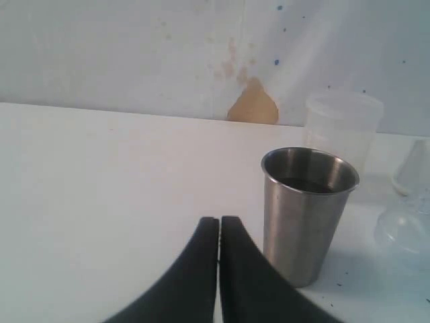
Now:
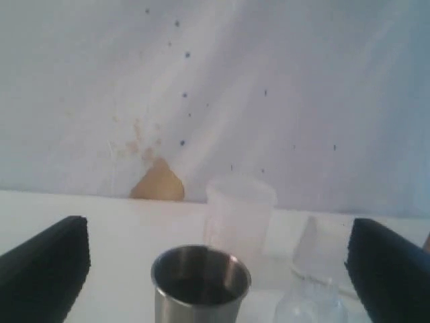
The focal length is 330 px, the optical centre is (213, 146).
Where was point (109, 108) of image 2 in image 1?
[205, 27]
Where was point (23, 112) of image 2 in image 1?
[130, 36]
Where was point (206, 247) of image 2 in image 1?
[311, 149]
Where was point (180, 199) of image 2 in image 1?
[274, 122]
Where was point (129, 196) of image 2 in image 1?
[226, 117]
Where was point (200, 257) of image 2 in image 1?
[305, 158]
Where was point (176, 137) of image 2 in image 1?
[270, 56]
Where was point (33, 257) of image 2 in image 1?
on the gripper
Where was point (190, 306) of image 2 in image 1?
[300, 192]
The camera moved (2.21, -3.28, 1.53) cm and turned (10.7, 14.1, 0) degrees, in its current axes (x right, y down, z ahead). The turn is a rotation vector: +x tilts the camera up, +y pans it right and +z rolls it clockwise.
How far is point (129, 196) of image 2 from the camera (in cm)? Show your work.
Match in image 1: (226, 117)
Lens distortion: small
Without the rotation = (226, 117) rotated by (-10.7, -14.1, 0) degrees = (144, 179)
Shift in y = 179 − 196 = -17 px
Pixels from centre = 179 − 146 = 33 px
Depth = (focal length × move down − pixels from centre × move ahead) / shift = (330 × (-3.28) − 33 × 1.53) / (-17) = (-1082.4 − 50.49) / (-17) = -1132.89 / (-17) = 66.6 cm
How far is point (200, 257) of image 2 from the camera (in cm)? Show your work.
Match in image 1: (305, 158)
Lens distortion: small
Without the rotation = (305, 158) rotated by (-10.7, -14.1, 0) degrees = (222, 220)
Shift in y = 220 − 257 = -37 px
Pixels from centre = 220 − 146 = 74 px
Depth = (focal length × move down − pixels from centre × move ahead) / shift = (330 × (-3.28) − 74 × 1.53) / (-37) = (-1082.4 − 113.22) / (-37) = -1195.62 / (-37) = 32.3 cm
